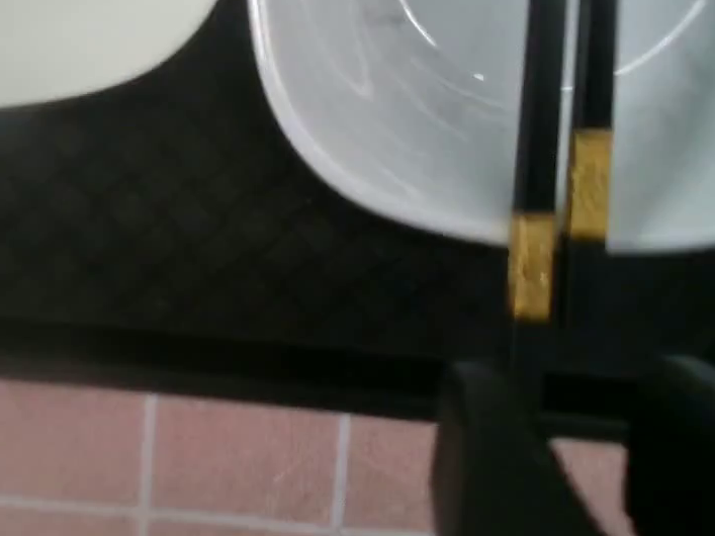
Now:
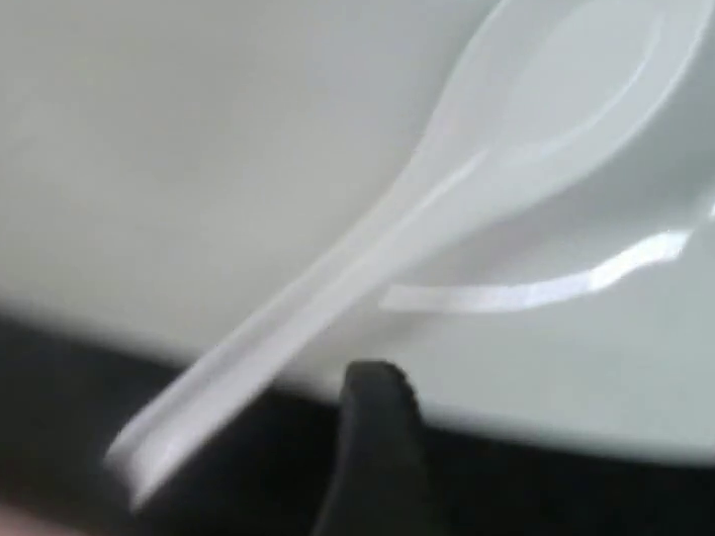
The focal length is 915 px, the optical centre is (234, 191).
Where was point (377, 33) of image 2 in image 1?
out of view
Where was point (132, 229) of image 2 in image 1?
out of view
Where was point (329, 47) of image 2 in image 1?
out of view
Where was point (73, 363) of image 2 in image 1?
out of view
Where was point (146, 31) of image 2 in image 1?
out of view
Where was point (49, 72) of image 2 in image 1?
out of view
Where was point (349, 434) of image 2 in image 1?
on the gripper
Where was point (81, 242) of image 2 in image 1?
out of view
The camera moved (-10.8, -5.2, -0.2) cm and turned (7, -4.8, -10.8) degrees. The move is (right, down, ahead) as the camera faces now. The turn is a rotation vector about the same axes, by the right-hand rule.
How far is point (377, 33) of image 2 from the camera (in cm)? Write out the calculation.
In image 1: out of view, so can't triangulate
Depth ≈ 22.6 cm
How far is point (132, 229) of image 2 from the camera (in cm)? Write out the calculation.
In image 1: out of view, so can't triangulate
Depth ≈ 23.8 cm
